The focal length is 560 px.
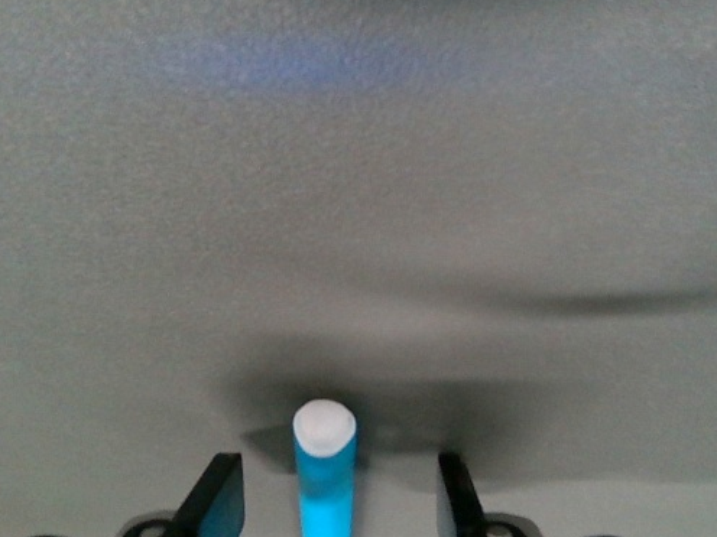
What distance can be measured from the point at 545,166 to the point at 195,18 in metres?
0.06

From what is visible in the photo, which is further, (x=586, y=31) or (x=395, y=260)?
(x=395, y=260)

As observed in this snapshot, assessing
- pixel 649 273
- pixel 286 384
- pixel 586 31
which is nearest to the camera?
pixel 586 31

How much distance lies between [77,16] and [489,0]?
0.06 meters

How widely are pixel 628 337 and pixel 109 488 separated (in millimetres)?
159

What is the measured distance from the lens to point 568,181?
0.09 m

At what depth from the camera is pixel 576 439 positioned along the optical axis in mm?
130

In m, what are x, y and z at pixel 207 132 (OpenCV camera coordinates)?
(-0.024, -0.022, 0.091)

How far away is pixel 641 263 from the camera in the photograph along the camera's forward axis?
9.6cm

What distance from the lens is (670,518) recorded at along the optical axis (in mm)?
147

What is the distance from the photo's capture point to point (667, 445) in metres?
0.13

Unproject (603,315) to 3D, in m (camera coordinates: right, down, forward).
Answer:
(0.046, 0.009, 0.105)

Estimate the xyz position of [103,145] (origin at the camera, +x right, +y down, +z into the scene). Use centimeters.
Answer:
(-4.3, -2.1, 9.5)

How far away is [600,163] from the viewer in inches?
3.37

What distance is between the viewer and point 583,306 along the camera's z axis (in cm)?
10.4

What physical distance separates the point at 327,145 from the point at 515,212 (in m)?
0.03

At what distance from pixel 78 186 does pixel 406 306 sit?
0.211 feet

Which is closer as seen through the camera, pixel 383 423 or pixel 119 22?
pixel 119 22

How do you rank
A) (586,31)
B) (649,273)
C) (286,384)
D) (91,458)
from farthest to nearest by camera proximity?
(91,458), (286,384), (649,273), (586,31)

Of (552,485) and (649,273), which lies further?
(552,485)

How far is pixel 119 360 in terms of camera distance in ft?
0.43

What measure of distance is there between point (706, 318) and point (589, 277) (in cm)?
2.4

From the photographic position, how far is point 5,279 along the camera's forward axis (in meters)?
0.12
